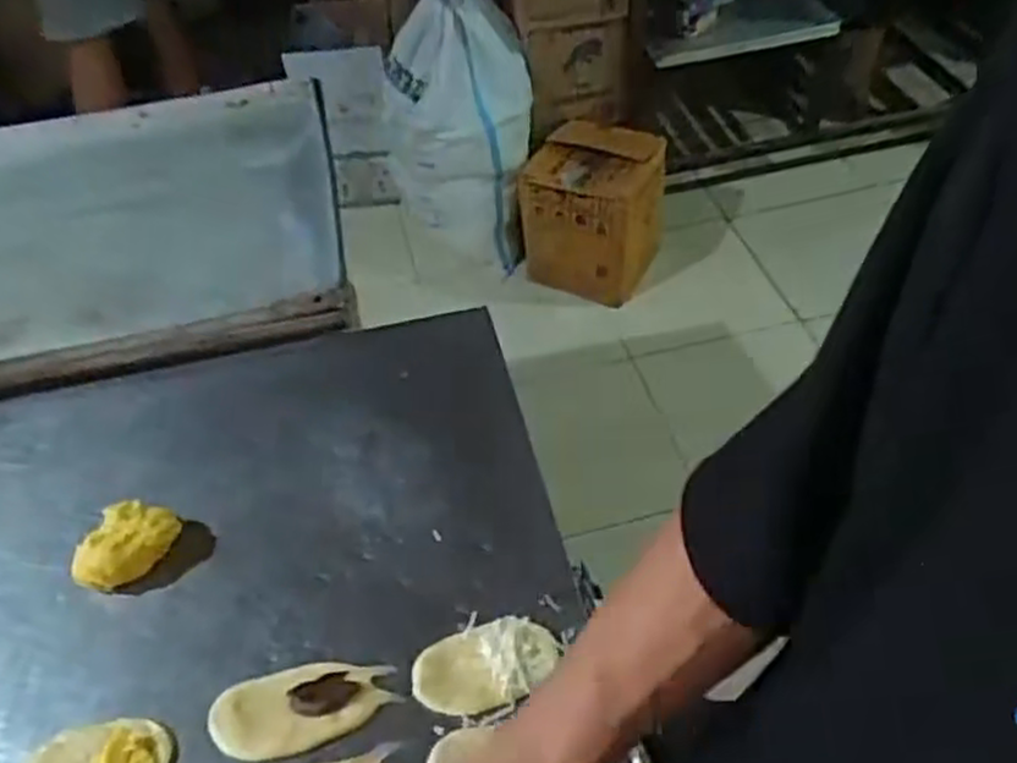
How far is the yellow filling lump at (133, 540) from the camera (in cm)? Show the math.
Endpoints: (154, 505), (92, 589)
Real size ≈ 7.7 cm
Size in the image = √((154 - 92)² + (589 - 505)²) = 104 px
Focal length ≈ 870 px
Depth = focal length · real size / size in the image = 870 · 7.7 / 104 = 64.4 cm
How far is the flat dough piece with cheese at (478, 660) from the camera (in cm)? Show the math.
Endpoints: (412, 689), (561, 645)
Real size ≈ 10.3 cm
Size in the image = √((561 - 412)² + (689 - 645)²) = 155 px
Depth = focal length · real size / size in the image = 870 · 10.3 / 155 = 57.8 cm
